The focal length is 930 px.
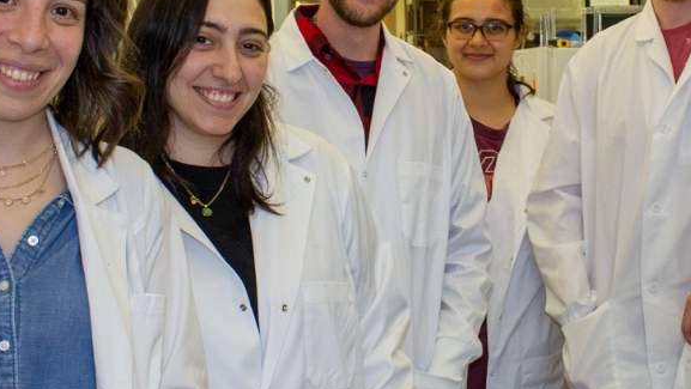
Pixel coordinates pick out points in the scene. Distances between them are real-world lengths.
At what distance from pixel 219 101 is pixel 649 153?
3.05 ft

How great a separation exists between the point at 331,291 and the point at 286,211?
0.14 metres

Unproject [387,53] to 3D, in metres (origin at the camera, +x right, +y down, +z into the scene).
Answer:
(0.09, -0.30, 1.98)

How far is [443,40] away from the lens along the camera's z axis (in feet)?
8.17

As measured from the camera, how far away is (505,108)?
2.47 meters

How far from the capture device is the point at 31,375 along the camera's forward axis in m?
1.15

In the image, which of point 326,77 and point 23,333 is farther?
point 326,77

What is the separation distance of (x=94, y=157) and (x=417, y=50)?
1037 millimetres

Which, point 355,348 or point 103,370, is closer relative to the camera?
point 103,370

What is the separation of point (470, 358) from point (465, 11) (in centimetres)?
92

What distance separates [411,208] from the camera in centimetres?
190

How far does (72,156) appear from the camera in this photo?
1.26 metres

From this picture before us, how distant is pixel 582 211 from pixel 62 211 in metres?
1.21

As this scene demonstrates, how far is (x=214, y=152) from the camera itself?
1529 mm

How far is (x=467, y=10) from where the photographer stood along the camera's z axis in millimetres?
2313

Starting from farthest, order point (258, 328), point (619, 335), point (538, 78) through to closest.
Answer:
point (538, 78) → point (619, 335) → point (258, 328)

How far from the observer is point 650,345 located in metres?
1.86

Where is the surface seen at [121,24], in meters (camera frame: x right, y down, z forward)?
(-0.31, -0.24, 1.32)

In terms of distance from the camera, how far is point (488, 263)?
6.59 feet

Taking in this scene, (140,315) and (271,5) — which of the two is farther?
(271,5)

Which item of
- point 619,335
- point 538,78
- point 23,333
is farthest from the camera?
point 538,78

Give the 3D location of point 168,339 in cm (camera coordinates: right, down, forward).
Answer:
(-23, 19, 125)

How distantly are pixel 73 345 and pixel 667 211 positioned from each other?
47.1 inches
